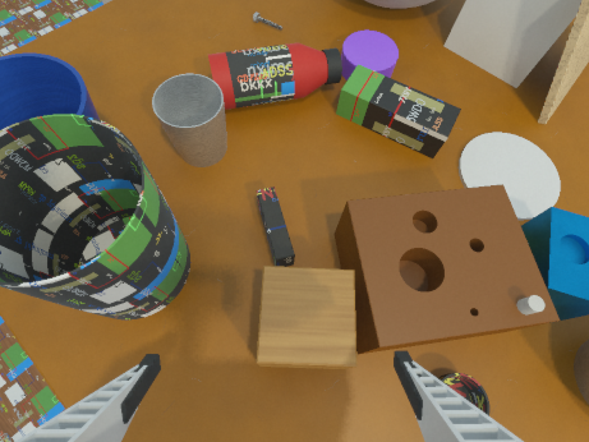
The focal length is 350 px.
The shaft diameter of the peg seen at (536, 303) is 0.010 m.
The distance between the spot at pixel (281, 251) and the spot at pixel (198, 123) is 0.150 m.
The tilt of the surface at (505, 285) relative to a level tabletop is 0 degrees.
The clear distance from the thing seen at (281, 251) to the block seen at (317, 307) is 0.015 m.
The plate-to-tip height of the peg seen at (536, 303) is 0.011 m.
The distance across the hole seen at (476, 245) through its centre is 0.010 m.
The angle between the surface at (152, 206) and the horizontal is 89 degrees.
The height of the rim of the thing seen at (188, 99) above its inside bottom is 0.051 m.
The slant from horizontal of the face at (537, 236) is 90 degrees.
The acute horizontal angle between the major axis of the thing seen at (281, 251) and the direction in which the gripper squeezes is 75 degrees.
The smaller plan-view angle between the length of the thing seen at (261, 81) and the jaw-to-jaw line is 13 degrees.
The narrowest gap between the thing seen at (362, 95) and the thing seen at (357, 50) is 0.008 m.
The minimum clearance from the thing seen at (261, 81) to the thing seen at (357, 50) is 0.012 m.
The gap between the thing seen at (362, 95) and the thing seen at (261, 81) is 0.009 m.
